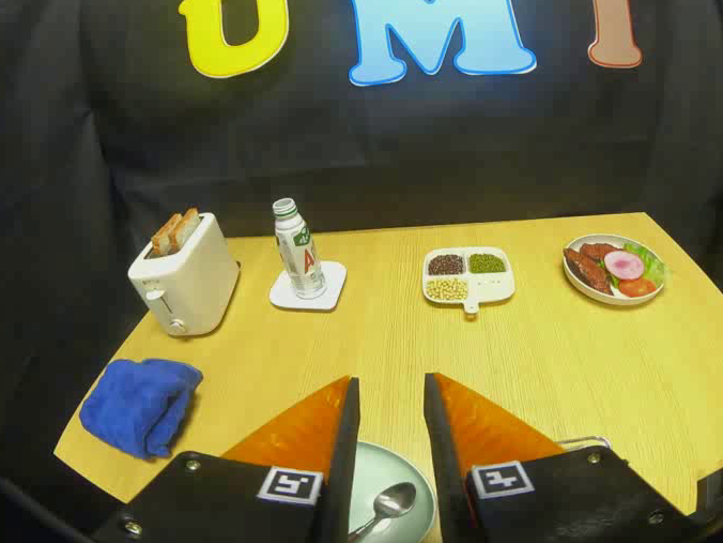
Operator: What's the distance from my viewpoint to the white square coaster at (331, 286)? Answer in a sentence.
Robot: From the lens, the white square coaster at (331, 286) is about 0.647 m away.
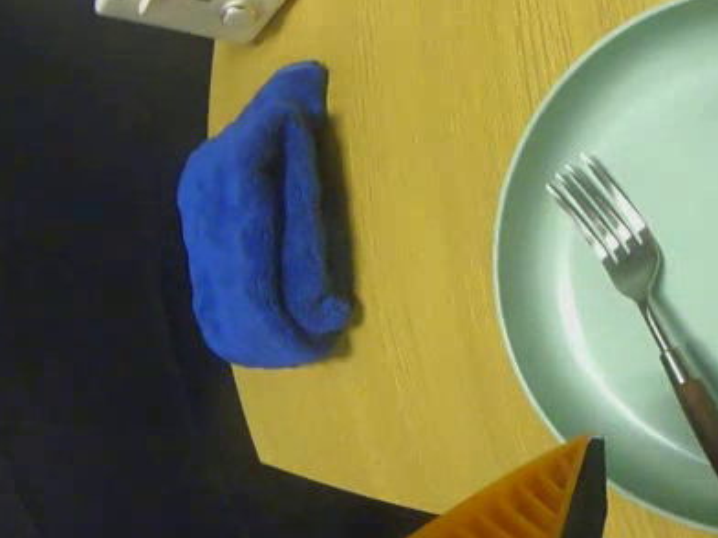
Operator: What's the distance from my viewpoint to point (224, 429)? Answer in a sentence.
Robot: From the lens, point (224, 429) is about 0.676 m away.
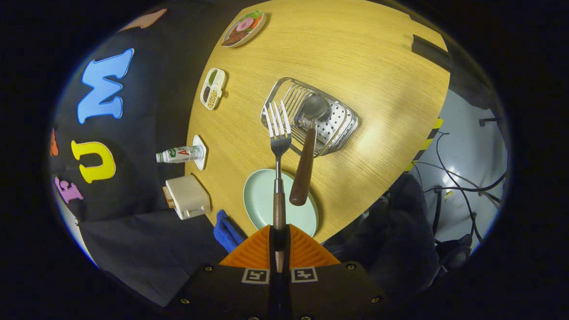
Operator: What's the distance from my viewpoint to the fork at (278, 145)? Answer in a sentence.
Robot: From the lens, the fork at (278, 145) is about 0.154 m away.
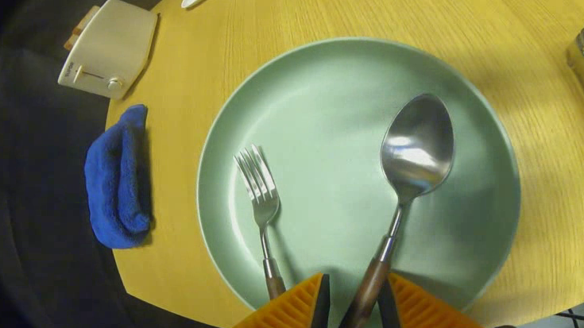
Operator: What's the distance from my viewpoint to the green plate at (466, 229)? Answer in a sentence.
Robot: From the lens, the green plate at (466, 229) is about 0.103 m away.
